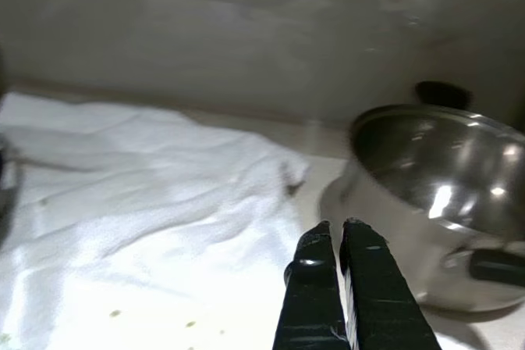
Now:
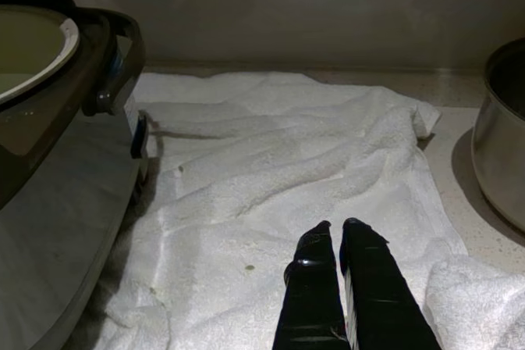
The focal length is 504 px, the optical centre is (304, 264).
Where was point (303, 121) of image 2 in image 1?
[178, 161]
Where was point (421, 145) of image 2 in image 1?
[291, 192]
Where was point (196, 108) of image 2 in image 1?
[62, 137]
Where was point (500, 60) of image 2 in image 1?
[362, 124]
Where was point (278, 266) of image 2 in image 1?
[148, 311]
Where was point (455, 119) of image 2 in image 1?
[323, 169]
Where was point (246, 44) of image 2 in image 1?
[120, 75]
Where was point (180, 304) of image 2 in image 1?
out of view
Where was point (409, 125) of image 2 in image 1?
[280, 175]
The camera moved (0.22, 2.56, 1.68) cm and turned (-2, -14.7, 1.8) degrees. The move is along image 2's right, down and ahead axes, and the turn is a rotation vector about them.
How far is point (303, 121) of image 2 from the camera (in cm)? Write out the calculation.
Same point in image 1: (178, 161)
Lens distortion: small
With the camera's turn undone = (178, 161) rotated by (2, 14.7, -1.8) degrees = (306, 148)
Disparity in y = 148 - 121 = 27 px
Pixels from centre = 148 - 264 = -116 px
Depth = (focal length * move down - pixels from centre * move ahead) / disparity = (504 * 2.56 - (-116) * 1.68) / 27 = (1290.24 - (-194.88)) / 27 = 1485.12 / 27 = 55.0 cm
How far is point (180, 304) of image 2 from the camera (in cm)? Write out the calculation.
Same point in image 1: out of view, so can't triangulate
Depth: about 39.4 cm
